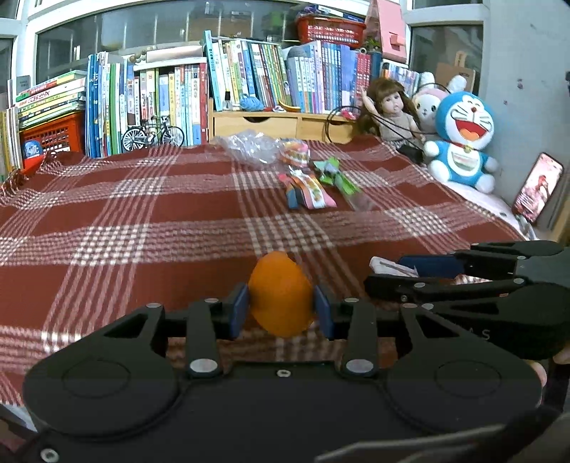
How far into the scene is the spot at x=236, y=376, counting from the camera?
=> 2.2in
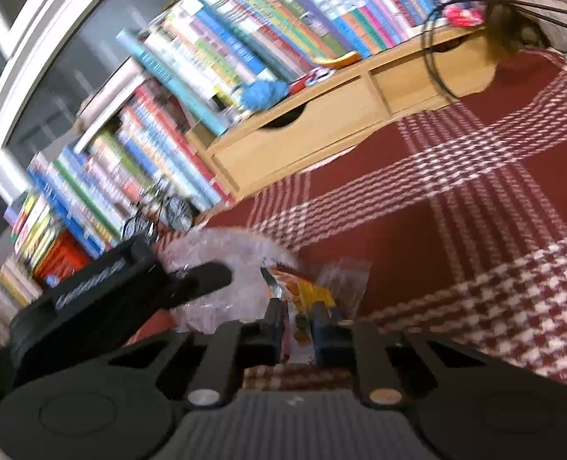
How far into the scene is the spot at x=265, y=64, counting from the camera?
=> 16.2in
